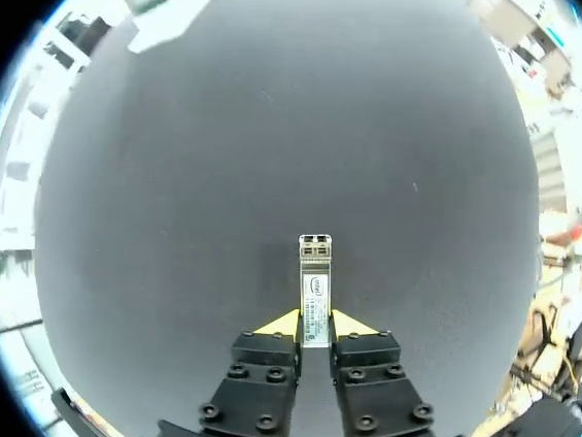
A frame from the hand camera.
**Question:** What distance is point (x=316, y=102) from the camera at?
A) 101 centimetres
B) 24 centimetres
C) 50 centimetres
D) 12 centimetres
**Answer:** D

**Question:** Is point (x=490, y=242) more distant from the camera than 4.1 centimetres?
A) No
B) Yes
**Answer:** B

**Question:** Depth estimate for point (x=348, y=255), please.
A) 19 centimetres
B) 6 centimetres
C) 11 centimetres
D) 4 centimetres
**Answer:** C

**Question:** How far off is the optical module near (x=315, y=289) from whoever took this picture?
A) 22 centimetres
B) 10 centimetres
C) 14 centimetres
D) 32 centimetres
**Answer:** B

**Question:** At what distance from the camera does point (x=415, y=317) appear?
A) 3 centimetres
B) 5 centimetres
C) 10 centimetres
**Answer:** C

**Question:** what is distance of point (x=312, y=371) to the camera
A) 5 centimetres
B) 10 centimetres
**Answer:** B

